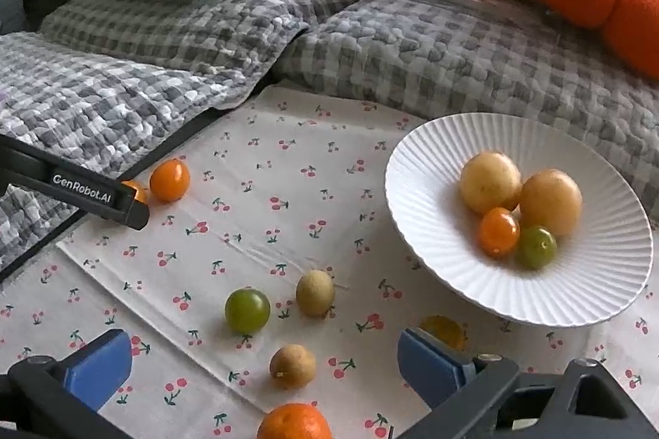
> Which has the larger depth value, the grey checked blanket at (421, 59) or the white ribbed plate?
The grey checked blanket.
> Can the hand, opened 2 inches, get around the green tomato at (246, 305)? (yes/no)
Yes.
